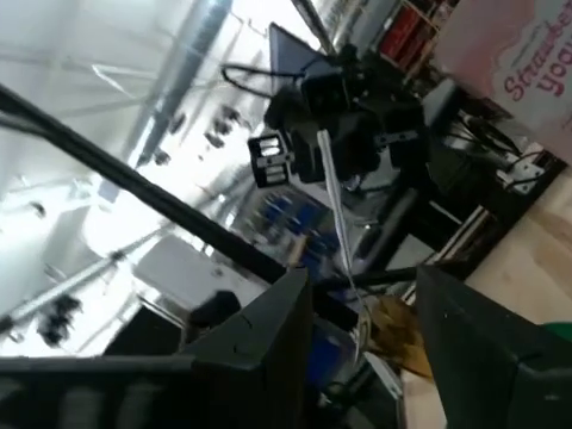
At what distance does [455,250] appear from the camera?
2.560ft

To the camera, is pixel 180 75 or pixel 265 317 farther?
pixel 180 75

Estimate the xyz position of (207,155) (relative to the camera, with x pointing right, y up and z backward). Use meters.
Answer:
(-1.041, 0.802, -5.466)

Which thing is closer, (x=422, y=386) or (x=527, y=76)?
(x=527, y=76)

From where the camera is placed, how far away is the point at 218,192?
543.2cm

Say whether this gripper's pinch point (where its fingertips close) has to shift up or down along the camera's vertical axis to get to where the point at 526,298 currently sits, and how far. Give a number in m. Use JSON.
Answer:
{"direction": "down", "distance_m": 0.104}

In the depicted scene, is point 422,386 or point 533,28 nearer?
point 533,28

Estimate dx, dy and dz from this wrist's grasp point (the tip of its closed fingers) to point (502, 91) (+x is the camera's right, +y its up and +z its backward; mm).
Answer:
(221, 160, -309)

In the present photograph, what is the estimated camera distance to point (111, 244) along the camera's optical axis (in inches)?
217.15

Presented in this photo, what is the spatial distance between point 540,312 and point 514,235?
20.9cm

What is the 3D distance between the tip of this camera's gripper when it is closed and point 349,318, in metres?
0.711

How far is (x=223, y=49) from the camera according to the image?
5.324 meters

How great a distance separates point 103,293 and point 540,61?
5826 mm

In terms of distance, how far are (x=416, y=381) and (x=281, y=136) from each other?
1.741 feet

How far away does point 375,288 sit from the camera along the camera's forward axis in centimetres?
76.9

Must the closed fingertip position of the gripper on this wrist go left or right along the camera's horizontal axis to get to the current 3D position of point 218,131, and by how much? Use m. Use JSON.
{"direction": "left", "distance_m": 0.921}

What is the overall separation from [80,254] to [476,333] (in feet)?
20.482

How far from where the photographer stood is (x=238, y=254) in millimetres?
779

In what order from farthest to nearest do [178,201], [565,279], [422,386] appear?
1. [178,201]
2. [422,386]
3. [565,279]

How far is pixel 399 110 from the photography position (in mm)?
382

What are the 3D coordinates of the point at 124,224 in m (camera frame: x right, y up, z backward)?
(-2.153, -0.138, -5.516)

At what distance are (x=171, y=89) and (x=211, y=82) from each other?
1.788ft

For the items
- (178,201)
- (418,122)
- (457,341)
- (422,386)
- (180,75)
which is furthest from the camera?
(180,75)

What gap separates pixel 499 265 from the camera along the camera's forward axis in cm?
64.9

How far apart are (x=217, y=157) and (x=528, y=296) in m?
5.170

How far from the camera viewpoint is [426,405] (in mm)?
612

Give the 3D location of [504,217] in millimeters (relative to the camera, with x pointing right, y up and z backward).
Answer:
(398, -5, -669)
